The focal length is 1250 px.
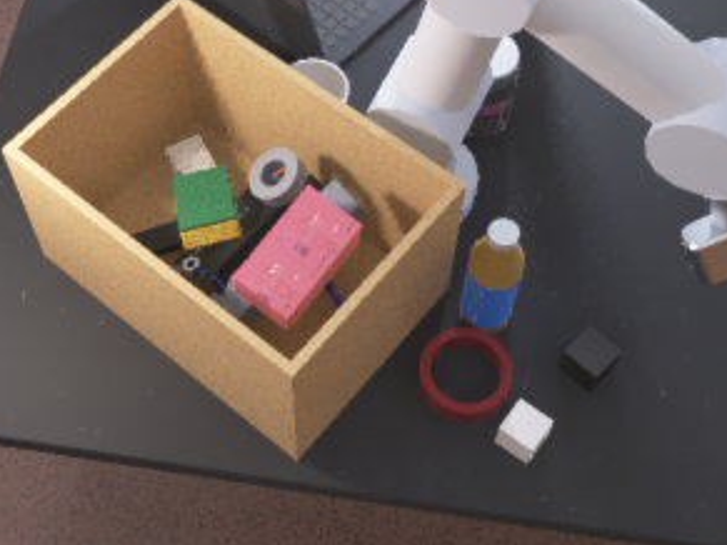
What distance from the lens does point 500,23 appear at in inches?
42.17

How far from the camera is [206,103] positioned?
56.95 inches

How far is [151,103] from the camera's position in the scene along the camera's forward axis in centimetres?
138.2

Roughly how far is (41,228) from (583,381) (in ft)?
1.97

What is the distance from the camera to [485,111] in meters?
1.44

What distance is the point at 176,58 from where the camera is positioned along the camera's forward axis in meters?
1.37

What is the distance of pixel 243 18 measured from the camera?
1573 millimetres

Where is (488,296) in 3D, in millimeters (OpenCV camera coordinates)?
(127, 23, 1298)

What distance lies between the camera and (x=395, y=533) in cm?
219.4

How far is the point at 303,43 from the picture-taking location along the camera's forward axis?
4.837ft

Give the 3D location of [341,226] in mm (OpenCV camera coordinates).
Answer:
(-22, -45, 1193)

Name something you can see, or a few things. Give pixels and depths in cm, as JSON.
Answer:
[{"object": "box", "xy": [298, 258], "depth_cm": 118.4}, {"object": "bottle", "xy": [493, 278], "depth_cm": 126.7}, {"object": "block", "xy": [523, 431], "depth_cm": 128.6}]
